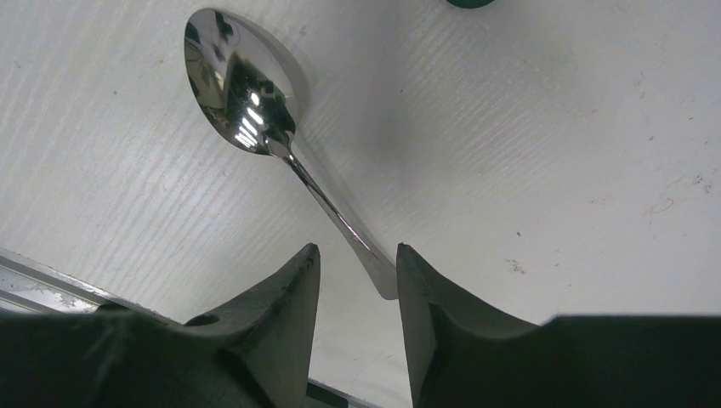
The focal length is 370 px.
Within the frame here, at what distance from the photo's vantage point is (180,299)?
0.219 meters

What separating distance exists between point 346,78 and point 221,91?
4.8cm

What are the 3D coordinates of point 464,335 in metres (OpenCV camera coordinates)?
(0.016, 0.020, 0.057)

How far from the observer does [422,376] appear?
8.6 cm

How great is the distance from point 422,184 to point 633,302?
0.169 m

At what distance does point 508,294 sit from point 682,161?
11.0 centimetres

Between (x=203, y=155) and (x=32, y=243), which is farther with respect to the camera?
(x=32, y=243)

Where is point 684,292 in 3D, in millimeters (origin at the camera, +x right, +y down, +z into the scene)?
(201, 53, 226)

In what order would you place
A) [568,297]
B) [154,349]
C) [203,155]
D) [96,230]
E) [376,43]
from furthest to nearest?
[568,297] → [96,230] → [203,155] → [376,43] → [154,349]

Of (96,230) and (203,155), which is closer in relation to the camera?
(203,155)

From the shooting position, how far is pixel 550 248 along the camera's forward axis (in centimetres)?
20.1

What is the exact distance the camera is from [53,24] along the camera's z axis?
129mm

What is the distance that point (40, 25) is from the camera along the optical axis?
12.9 cm

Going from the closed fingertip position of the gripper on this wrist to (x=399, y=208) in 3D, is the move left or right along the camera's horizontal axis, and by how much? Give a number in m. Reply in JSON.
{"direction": "right", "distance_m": 0.020}

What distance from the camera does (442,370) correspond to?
66 mm

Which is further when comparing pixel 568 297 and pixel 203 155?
pixel 568 297

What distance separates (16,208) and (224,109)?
125 mm

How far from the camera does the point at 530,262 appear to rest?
20.7 centimetres

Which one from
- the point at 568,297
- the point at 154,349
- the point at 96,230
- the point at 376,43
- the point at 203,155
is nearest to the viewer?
the point at 154,349

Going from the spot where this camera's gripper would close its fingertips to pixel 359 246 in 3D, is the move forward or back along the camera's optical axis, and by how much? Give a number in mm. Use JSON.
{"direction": "forward", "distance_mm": 47}

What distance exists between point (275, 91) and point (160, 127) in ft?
0.179

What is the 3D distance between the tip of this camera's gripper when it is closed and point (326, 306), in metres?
0.091

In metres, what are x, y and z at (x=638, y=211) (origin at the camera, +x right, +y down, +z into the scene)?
(0.142, 0.002, 0.187)

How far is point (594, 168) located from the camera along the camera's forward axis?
0.171 metres

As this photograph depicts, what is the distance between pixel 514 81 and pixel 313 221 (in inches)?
4.35

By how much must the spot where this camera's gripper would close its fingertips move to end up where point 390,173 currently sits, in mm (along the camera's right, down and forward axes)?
(15, -33, 21)

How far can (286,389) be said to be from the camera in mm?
79
